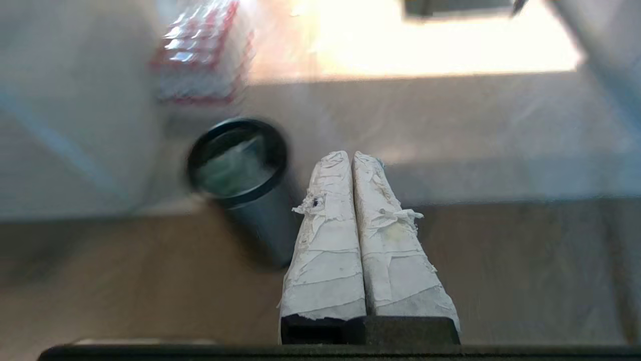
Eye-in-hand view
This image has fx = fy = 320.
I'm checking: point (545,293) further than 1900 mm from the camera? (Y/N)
N.
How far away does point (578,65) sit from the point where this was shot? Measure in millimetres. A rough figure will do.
I'd estimate 1182 mm.
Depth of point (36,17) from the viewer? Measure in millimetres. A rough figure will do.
Around 635 mm.
